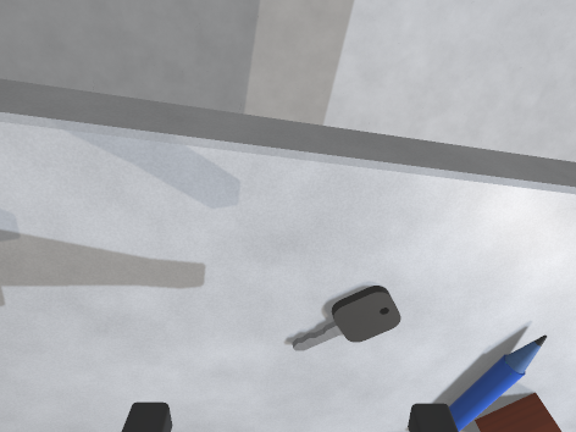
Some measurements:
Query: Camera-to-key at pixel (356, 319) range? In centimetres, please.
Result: Maybe 17.4 centimeters.
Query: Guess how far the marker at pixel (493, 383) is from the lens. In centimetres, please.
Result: 20.4 centimeters.
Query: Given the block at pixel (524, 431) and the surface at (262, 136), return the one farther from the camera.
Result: That's the block at pixel (524, 431).
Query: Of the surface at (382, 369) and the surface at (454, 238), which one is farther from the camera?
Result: The surface at (382, 369) is the more distant one.
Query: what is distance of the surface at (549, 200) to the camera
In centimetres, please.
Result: 15.6 centimeters or so.
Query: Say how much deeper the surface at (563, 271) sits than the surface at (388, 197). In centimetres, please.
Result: 3.2 centimeters more distance.
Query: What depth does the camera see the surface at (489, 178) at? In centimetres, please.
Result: Roughly 14.9 centimeters.
